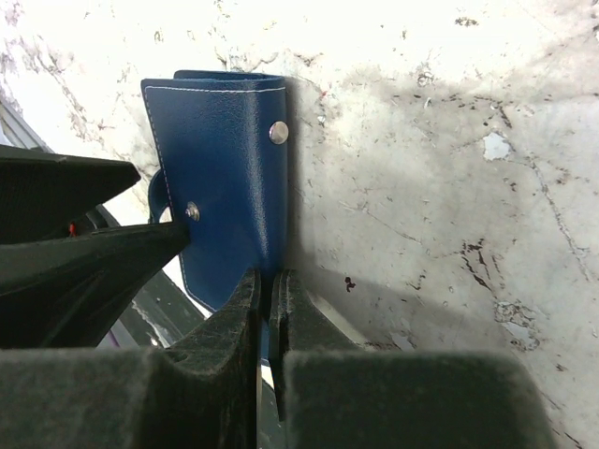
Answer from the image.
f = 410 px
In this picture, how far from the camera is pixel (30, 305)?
5.3 in
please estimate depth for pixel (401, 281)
4.8 in
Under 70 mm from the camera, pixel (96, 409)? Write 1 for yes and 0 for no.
1
